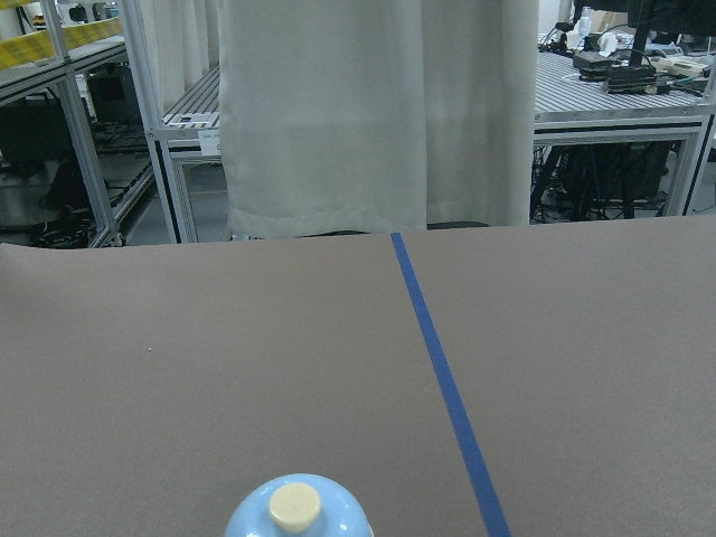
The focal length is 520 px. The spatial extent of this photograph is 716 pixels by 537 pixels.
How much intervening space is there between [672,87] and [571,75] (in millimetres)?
288

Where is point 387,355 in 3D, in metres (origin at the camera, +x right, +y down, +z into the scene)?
(0.020, 0.058, 0.357)

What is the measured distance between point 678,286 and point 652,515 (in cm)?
23.6

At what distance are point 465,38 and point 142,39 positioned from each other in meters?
0.602

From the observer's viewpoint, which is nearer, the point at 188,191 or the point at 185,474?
the point at 185,474

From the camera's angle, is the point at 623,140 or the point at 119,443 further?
the point at 623,140

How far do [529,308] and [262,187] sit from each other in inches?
30.13

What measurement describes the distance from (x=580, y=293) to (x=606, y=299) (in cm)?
2.0

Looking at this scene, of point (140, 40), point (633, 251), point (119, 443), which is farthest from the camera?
point (140, 40)

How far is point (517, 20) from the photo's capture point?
2.951 feet

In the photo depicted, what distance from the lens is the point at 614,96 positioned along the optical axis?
1.184 meters

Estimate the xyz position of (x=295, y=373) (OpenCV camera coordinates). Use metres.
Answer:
(-0.041, 0.068, 0.344)

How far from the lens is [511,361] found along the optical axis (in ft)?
1.132

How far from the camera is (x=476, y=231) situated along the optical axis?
51.8 centimetres

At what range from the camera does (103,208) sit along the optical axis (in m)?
2.266

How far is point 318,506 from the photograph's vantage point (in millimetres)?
199

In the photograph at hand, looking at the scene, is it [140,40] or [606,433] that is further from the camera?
[140,40]

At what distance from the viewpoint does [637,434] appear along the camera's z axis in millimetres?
287

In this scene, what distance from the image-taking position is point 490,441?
0.941 ft

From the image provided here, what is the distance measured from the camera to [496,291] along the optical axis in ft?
1.386

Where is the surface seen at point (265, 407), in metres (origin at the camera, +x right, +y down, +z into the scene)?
(-0.056, 0.083, 0.316)

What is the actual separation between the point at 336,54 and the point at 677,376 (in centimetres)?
82.6

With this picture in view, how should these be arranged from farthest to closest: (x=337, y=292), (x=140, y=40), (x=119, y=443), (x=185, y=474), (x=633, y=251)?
(x=140, y=40)
(x=633, y=251)
(x=337, y=292)
(x=119, y=443)
(x=185, y=474)
